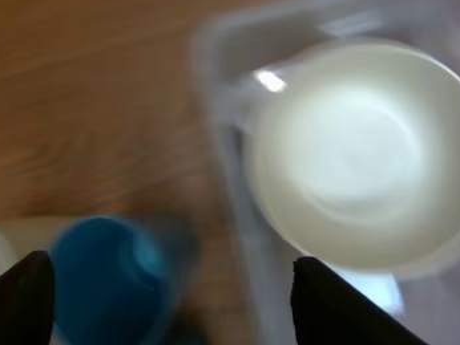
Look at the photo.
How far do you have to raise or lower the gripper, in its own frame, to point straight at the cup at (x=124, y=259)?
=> Down: 22.8 centimetres
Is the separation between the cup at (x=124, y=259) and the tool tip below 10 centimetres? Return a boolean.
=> False
